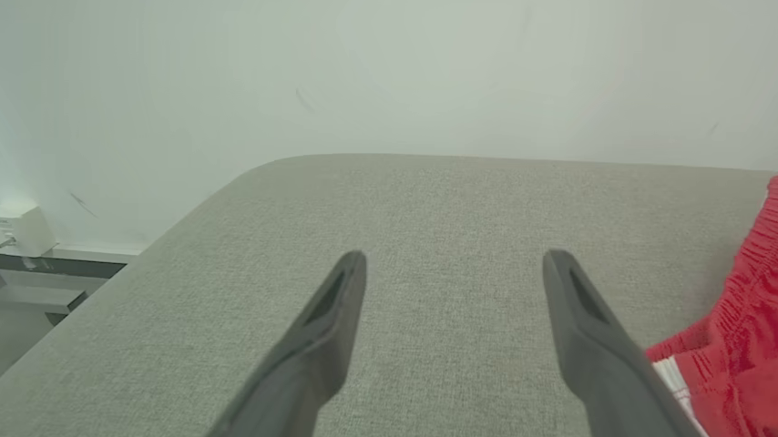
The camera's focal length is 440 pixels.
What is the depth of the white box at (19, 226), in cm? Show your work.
Actual size ~ 11.4 cm
Edges: (6, 203), (36, 256)
Apparent size = sqrt((36 - 6)**2 + (256 - 203)**2) = 61 px
Depth = focal length * actual size / apparent size = 440 * 11.4 / 61 = 82.2 cm
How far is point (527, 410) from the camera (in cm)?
22.1
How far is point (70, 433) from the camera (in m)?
0.22
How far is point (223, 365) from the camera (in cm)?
25.0
